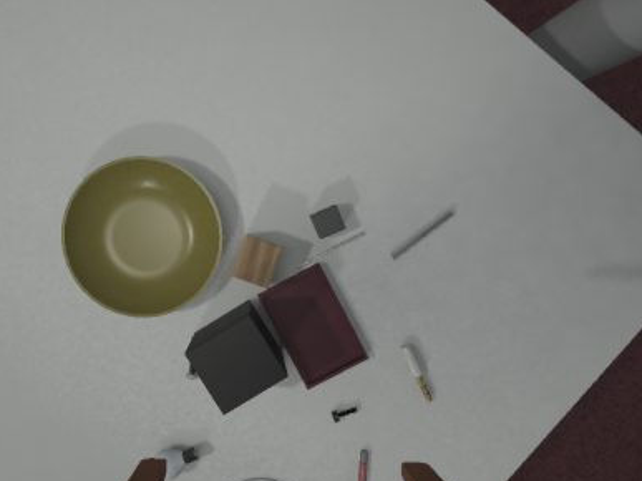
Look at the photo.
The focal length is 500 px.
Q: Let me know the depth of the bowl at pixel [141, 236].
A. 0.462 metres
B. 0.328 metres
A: A.
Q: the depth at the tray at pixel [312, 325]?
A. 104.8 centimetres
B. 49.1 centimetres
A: B.
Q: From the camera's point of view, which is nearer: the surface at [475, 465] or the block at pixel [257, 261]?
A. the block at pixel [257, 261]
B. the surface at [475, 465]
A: A.
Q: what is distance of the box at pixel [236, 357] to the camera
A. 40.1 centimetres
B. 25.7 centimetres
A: A.
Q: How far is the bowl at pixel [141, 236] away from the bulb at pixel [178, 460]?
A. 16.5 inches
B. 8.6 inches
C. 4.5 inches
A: B.
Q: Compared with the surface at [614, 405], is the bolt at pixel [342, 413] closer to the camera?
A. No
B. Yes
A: B.
